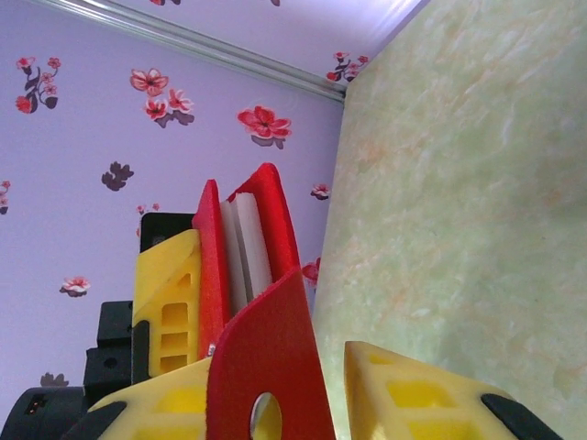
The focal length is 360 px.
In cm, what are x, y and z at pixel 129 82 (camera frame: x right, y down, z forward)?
(-32.7, -27.2, 69.6)

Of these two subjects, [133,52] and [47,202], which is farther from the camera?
[133,52]

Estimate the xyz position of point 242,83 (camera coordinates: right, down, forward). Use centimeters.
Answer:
(-11.5, -29.3, 76.4)

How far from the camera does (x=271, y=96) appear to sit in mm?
780

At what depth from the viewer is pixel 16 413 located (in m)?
0.201

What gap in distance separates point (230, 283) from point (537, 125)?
314 millimetres

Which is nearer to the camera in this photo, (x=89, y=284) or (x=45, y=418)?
(x=45, y=418)

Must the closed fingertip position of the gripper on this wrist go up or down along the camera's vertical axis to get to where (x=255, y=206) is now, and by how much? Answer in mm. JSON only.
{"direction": "up", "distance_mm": 41}

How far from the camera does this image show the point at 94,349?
0.171 meters

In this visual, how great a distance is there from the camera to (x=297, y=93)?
79.8cm

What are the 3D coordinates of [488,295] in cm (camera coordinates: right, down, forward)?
(16.8, 6.5, 30.9)

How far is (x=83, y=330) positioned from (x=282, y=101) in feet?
1.952

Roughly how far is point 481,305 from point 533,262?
6.0 centimetres

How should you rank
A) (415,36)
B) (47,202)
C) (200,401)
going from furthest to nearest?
(47,202)
(415,36)
(200,401)

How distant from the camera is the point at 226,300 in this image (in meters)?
0.101

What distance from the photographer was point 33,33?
25.72 inches

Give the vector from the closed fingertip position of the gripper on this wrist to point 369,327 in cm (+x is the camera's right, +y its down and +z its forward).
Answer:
(9.5, 10.6, 38.1)

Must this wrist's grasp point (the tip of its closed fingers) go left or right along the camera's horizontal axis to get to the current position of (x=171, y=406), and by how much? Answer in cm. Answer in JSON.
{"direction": "left", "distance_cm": 2.7}

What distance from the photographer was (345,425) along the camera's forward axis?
47.6 centimetres

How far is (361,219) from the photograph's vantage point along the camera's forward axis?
55.9cm

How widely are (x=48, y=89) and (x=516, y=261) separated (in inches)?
30.85

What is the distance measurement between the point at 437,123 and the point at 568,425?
1.051ft

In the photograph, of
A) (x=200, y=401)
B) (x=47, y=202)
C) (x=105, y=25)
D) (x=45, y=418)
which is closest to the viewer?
(x=200, y=401)

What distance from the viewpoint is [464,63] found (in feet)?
1.329

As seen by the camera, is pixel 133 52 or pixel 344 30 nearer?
pixel 344 30

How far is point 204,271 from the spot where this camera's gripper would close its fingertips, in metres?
0.052

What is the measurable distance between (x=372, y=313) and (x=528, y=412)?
0.430m
